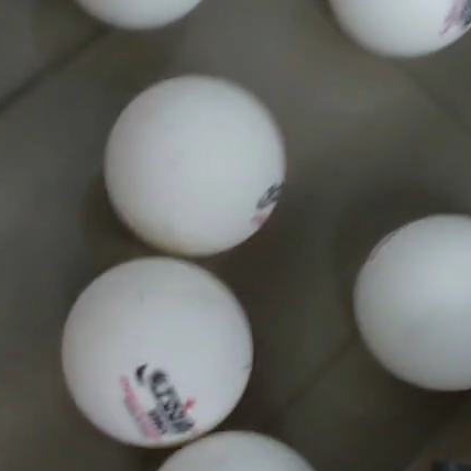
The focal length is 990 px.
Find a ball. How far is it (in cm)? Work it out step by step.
Location: (447, 302)
Edge pixels: (448, 215), (448, 390)
Size in the image = 390 - 215 = 175 px
True size ≈ 3.9 cm
Depth = focal length * true size / size in the image = 990 * 3.9 / 175 = 22.1 cm
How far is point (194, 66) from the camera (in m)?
0.255
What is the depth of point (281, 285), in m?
0.243
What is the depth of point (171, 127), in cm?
21.1
